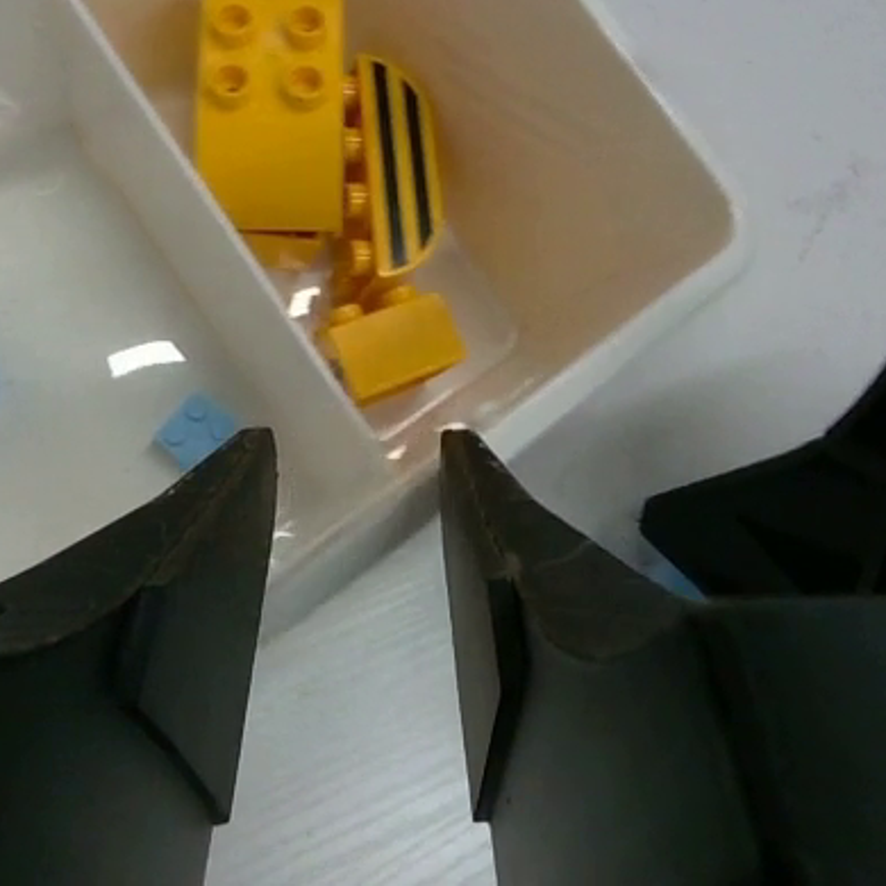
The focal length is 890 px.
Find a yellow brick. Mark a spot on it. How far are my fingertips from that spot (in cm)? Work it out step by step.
Where the fingertips would meet: pixel (368, 450), depth ≈ 14.9 cm
Yellow brick: pixel (269, 67), depth ≈ 19.5 cm
Forward = object depth - fingertip depth = 19.5 - 14.9 = 4.6 cm
Right of the fingertips ≈ -2.4 cm
Down from the fingertips ≈ -7.9 cm
Straight-line distance = √(forward² + right² + down²) = √(4.6² + (-2.4)² + (-7.9)²) = 9.5 cm
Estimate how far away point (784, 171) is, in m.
0.313
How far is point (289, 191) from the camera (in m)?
0.195
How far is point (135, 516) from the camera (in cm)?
10.3
